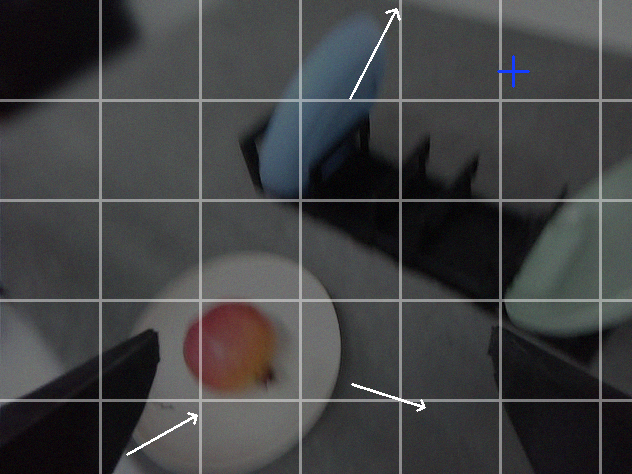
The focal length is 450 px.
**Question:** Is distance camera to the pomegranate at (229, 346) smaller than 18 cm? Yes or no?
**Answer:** No.

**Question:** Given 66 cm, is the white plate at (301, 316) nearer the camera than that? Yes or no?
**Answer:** Yes.

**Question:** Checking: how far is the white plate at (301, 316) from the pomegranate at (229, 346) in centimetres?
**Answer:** 10.7 cm.

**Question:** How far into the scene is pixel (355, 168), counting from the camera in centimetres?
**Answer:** 55.6 cm.

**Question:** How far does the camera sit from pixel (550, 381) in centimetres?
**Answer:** 9.0 cm.

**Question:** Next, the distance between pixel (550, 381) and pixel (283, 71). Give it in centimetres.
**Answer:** 74.4 cm.

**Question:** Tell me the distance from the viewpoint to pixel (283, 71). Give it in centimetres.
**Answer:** 75.8 cm.

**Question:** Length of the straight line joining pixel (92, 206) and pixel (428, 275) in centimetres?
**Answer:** 44.8 cm.

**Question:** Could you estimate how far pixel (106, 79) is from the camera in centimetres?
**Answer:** 82.0 cm.

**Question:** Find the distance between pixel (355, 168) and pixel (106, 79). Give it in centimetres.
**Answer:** 54.9 cm.

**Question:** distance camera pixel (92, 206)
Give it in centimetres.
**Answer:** 60.1 cm.

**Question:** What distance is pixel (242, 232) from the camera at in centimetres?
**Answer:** 53.4 cm.

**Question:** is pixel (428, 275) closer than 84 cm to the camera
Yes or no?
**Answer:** Yes.

